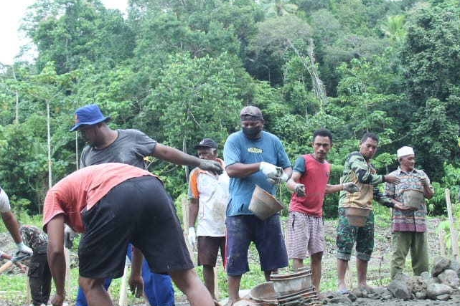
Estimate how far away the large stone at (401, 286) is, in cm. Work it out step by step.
Endpoints: (401, 273), (401, 299)
Physical size ≈ 29.3 cm
Size in pixels = 299 - 273 = 26 px
Focal length ≈ 560 px
Depth = focal length × physical size / size in pixels = 560 × 29.3 / 26 = 631.1 cm
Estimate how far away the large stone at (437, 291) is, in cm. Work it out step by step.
Endpoints: (426, 290), (451, 292)
Physical size ≈ 28.6 cm
Size in pixels = √((451 - 426)² + (292 - 290)²) = 25 px
Depth = focal length × physical size / size in pixels = 560 × 28.6 / 25 = 640.6 cm
